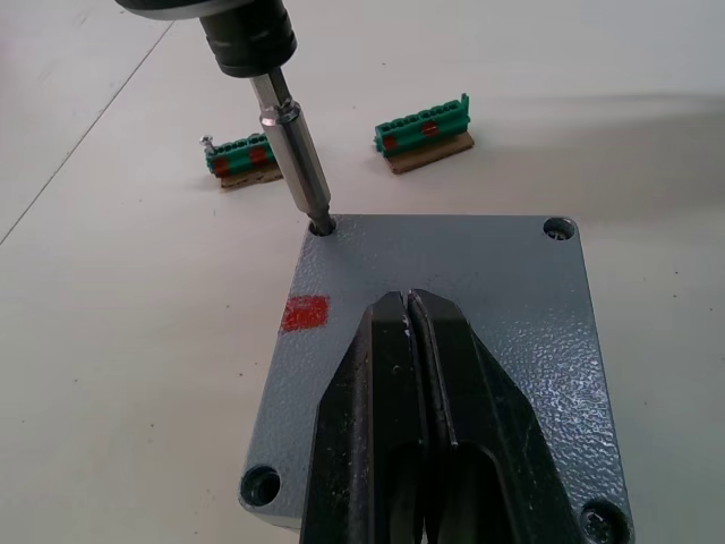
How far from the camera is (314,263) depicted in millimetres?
115

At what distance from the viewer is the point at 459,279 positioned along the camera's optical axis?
107 mm

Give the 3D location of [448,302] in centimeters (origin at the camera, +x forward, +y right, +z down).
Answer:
(9.3, 1.8, 0.7)

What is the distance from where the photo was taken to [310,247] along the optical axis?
0.389 ft

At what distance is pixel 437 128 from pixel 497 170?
3.5cm

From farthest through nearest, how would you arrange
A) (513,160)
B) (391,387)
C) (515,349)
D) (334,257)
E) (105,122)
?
(105,122) → (513,160) → (334,257) → (515,349) → (391,387)

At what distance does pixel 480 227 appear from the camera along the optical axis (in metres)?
0.115

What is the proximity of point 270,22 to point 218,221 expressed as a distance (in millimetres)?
147

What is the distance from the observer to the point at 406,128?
0.686 ft

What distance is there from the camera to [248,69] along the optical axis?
0.081 meters

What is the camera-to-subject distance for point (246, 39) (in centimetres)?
7.7

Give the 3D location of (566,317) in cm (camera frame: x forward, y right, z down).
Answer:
(9.8, 4.5, 1.1)

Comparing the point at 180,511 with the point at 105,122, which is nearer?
the point at 180,511

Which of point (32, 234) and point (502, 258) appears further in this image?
point (32, 234)

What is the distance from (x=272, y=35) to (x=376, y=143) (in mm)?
141

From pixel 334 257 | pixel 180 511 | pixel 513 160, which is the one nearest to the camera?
pixel 334 257

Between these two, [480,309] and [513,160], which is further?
[513,160]

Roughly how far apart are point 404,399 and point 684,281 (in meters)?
0.150

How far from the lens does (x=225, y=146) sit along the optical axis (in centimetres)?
21.9

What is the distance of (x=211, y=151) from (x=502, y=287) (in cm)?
16.7

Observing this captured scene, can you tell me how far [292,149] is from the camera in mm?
99

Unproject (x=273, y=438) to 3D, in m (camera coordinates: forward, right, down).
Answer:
(0.089, -0.018, 0.034)

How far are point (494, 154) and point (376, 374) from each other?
0.579 feet
